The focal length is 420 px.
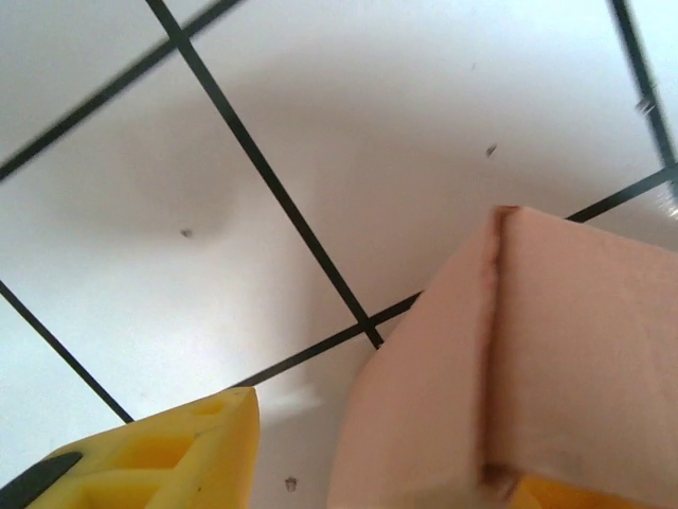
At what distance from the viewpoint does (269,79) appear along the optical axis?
0.371 ft

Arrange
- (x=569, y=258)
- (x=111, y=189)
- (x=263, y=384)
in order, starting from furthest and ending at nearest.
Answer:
1. (x=263, y=384)
2. (x=111, y=189)
3. (x=569, y=258)

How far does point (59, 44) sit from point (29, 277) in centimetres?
7.5

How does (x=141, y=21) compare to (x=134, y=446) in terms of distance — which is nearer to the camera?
(x=134, y=446)

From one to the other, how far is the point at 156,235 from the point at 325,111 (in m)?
0.07

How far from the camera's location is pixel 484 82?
11.1 cm

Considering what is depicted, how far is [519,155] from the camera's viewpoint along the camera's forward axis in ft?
0.39

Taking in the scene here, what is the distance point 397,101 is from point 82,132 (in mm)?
91

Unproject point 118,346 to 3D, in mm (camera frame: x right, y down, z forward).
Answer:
(-77, 32, 147)

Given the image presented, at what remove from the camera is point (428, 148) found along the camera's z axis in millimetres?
118

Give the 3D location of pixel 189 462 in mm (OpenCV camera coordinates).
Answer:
(-22, 31, 62)

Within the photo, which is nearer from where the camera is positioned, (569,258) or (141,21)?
(569,258)

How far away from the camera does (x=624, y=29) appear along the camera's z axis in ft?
0.34

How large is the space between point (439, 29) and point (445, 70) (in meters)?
0.01

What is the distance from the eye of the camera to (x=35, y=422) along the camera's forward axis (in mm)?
162

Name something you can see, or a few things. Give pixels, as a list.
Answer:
- cardboard panel (551, 361)

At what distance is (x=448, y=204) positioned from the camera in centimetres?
12.4

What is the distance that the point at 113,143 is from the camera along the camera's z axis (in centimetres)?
12.1
